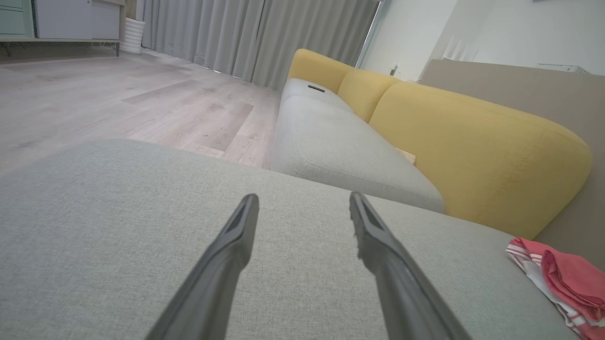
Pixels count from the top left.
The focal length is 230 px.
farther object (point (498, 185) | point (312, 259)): point (498, 185)
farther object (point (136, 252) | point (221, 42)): point (221, 42)
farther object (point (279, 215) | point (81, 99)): point (81, 99)
